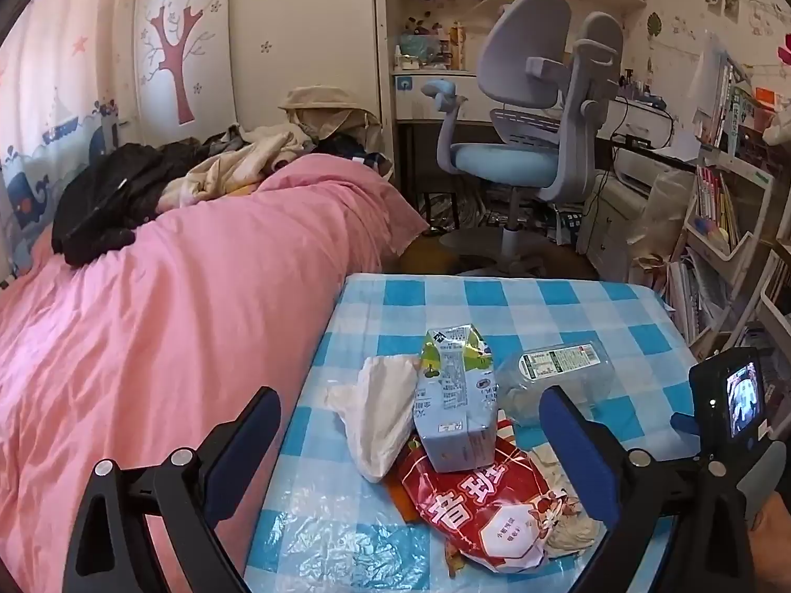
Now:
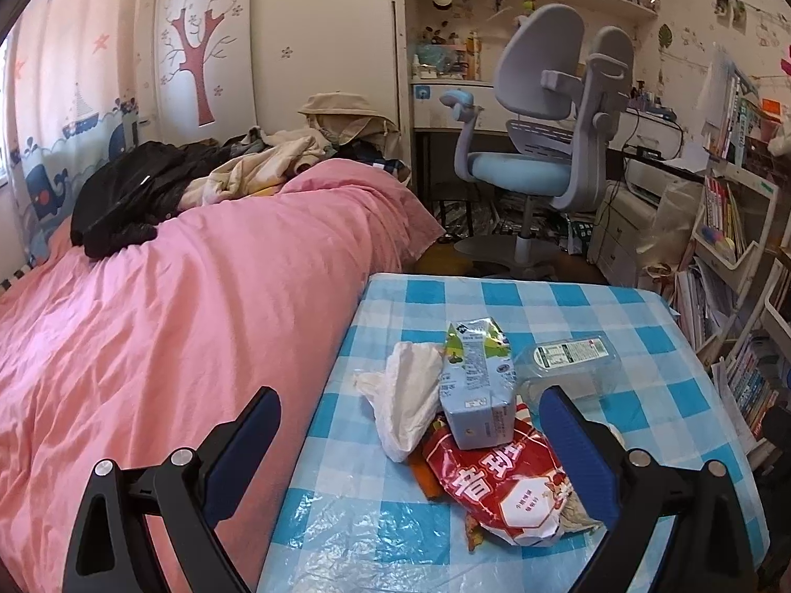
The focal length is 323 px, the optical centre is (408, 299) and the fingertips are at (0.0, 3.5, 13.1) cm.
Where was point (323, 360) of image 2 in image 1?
[294, 371]
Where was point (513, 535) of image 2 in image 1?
[494, 564]
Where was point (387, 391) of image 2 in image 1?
[357, 411]
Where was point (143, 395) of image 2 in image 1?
[115, 413]
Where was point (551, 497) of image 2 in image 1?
[535, 526]
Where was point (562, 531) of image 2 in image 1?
[547, 559]
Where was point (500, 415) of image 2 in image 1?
[478, 439]
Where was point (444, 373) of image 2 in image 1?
[418, 389]
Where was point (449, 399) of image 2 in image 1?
[423, 420]
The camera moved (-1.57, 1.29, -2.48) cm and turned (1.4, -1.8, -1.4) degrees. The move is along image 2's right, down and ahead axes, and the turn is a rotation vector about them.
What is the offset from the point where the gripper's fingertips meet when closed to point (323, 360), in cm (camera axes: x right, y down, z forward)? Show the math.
Same point in image 1: (294, 371)
Lens distortion: too large to triangulate
Estimated depth ≈ 34.1 cm
Right of the camera ≈ -9.3 cm
Down from the camera ≈ 6.6 cm
From the fingertips = (right, down, depth) − fingertips = (-9.3, 6.6, 34.1) − (0.0, 3.5, 13.1) = (-9.3, 3.1, 21.0) cm
Would closing now pinch that exact spot? no
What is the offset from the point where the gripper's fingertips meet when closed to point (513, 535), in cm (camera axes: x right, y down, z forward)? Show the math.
Same point in image 1: (494, 564)
Lens distortion: too large to triangulate
Estimated depth ≈ 16.6 cm
Right of the camera ≈ 7.1 cm
Down from the camera ≈ 15.9 cm
From the fingertips = (right, down, depth) − fingertips = (7.1, 15.9, 16.6) − (0.0, 3.5, 13.1) = (7.1, 12.4, 3.5) cm
Would closing now pinch that exact spot? no
